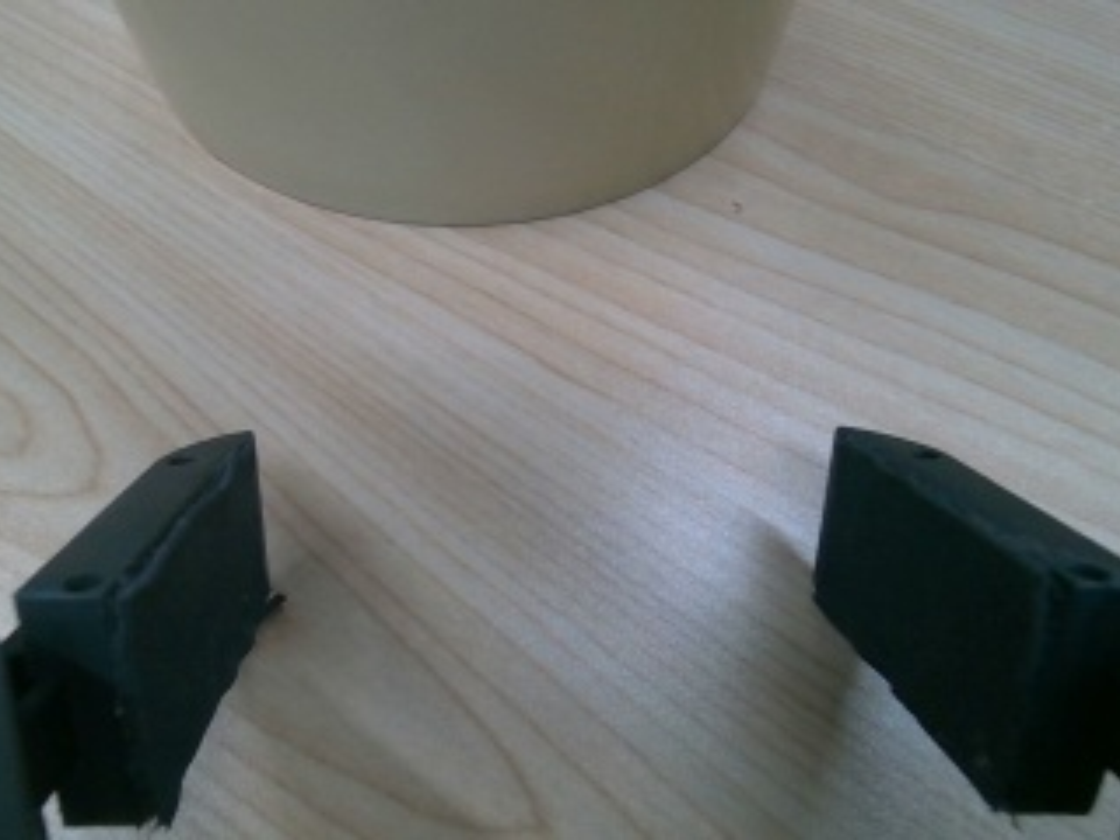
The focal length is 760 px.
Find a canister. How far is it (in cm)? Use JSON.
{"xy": [456, 89], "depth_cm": 11.0}
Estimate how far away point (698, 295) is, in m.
0.129
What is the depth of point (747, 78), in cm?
13.6
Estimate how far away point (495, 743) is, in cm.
9.4
